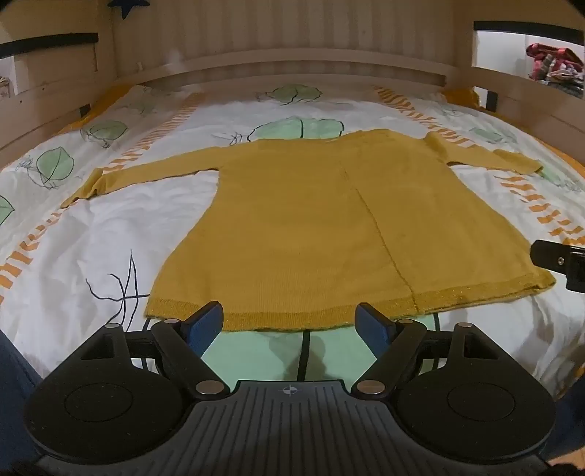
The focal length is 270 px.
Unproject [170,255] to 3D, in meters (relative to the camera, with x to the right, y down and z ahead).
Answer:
(-0.110, 0.009, 0.238)

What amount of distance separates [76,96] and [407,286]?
1319 millimetres

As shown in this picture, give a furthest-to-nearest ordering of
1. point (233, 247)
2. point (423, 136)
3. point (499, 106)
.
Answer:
1. point (499, 106)
2. point (423, 136)
3. point (233, 247)

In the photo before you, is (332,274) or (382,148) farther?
(382,148)

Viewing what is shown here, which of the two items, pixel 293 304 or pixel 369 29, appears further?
pixel 369 29

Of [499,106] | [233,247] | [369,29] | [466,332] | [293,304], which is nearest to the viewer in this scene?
[466,332]

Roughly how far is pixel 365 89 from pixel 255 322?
1156 millimetres

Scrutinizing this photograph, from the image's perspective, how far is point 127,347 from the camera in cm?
7.2

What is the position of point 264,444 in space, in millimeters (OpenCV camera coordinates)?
(-5, 40, 45)

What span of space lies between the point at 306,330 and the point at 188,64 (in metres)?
1.32

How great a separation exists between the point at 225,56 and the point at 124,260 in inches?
46.38

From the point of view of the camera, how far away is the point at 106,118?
708mm

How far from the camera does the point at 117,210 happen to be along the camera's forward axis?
0.34 meters

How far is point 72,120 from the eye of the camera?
76.2cm

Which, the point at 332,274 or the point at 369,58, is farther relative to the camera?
the point at 369,58

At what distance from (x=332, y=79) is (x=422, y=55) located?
525 millimetres

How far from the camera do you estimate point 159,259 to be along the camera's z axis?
0.24 metres

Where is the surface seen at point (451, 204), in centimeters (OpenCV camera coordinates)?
(20.6, -5.2, 29.9)

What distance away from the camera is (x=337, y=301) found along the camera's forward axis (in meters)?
0.20

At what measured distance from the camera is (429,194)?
12.72 inches

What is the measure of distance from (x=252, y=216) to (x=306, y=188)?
0.09 meters

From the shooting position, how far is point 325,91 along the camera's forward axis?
985mm

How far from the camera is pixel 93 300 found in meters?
0.20
